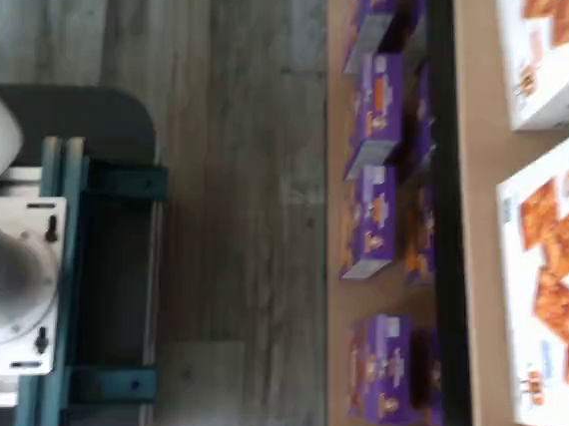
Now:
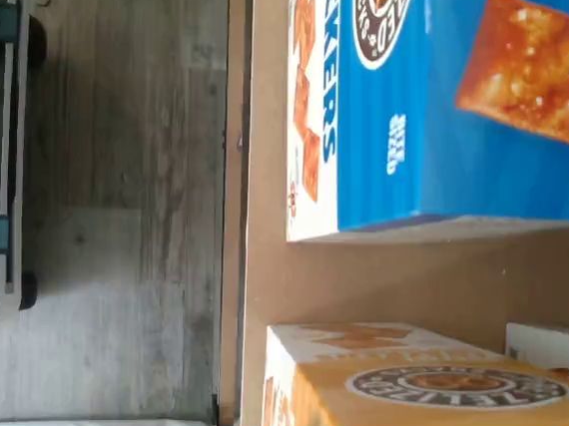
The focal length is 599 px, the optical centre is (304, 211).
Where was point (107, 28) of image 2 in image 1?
[214, 171]
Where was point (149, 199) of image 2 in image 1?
[251, 331]
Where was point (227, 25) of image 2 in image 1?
[321, 165]
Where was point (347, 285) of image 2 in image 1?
out of view
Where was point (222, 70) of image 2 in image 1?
[319, 204]
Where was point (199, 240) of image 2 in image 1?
[299, 373]
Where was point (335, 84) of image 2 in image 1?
out of view
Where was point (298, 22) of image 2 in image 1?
[532, 225]
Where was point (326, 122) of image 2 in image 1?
out of view
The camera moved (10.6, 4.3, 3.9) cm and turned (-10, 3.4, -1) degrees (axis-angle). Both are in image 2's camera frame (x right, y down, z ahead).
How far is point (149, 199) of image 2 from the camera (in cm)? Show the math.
Match in image 1: (251, 331)
Lens distortion: small
Without the rotation = (251, 331) rotated by (10, -3.4, 1) degrees = (215, 224)
Shift in x = 215 - 149 = 66 px
Pixels from centre = 215 - 304 = -89 px
Depth = (focal length * move right - pixels from centre * move ahead) / shift = (599 * 10.6 - (-89) * 3.9) / 66 = (6349.4 - (-347.1)) / 66 = 6696.5 / 66 = 101.5 cm
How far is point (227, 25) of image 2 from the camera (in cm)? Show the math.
Match in image 1: (321, 165)
Lens distortion: small
Without the rotation = (321, 165) rotated by (10, -3.4, 1) degrees = (287, 57)
Shift in x = 287 - 227 = 60 px
Pixels from centre = 287 - 304 = -17 px
Depth = (focal length * move right - pixels from centre * move ahead) / shift = (599 * 10.6 - (-17) * 3.9) / 60 = (6349.4 - (-66.3)) / 60 = 6415.7 / 60 = 106.9 cm
